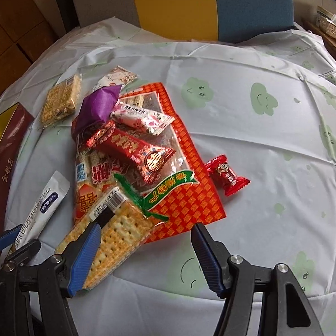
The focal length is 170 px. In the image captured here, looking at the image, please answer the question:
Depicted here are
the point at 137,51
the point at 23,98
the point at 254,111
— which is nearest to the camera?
the point at 254,111

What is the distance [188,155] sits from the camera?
0.160 m

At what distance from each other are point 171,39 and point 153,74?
599 millimetres

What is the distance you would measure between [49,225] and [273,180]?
0.852ft

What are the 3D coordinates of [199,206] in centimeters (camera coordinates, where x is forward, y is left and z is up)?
(13.2, -2.6, -3.0)

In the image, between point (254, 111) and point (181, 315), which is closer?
point (181, 315)

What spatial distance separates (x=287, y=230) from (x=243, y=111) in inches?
5.88

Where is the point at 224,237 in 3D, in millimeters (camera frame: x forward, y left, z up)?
(142, -53, -62)

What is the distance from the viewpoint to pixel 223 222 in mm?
148

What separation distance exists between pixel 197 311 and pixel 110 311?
82 millimetres

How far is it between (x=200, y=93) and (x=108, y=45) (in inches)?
14.04

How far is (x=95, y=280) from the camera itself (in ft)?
0.365

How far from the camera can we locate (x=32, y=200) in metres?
0.176

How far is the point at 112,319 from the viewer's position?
11.1 cm

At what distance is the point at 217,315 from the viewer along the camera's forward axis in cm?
10.8

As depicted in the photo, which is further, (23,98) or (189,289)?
(23,98)

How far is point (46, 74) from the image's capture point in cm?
34.7

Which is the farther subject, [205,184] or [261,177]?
[261,177]

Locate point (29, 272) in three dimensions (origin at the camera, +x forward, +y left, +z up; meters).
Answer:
(0.052, 0.067, -0.051)

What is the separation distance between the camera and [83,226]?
12.4 centimetres

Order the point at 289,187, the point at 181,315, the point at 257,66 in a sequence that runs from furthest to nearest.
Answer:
the point at 257,66, the point at 289,187, the point at 181,315

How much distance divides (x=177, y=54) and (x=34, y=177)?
0.316 m

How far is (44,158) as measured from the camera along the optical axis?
203mm
